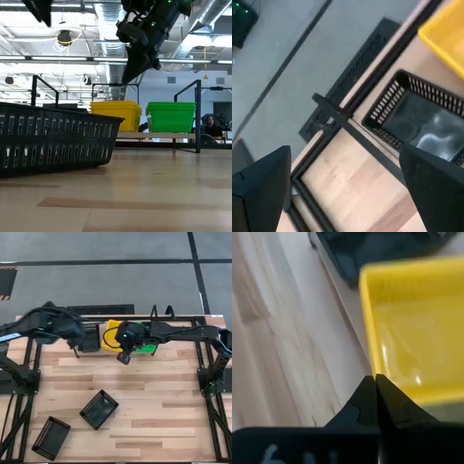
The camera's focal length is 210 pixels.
> Distance the end effector must still advance to come level with the black basket at (426, 125)?
22.8 centimetres
> Estimate how far the black basket at (426, 125) sits to the left or right of the gripper tips.
15.9 centimetres right
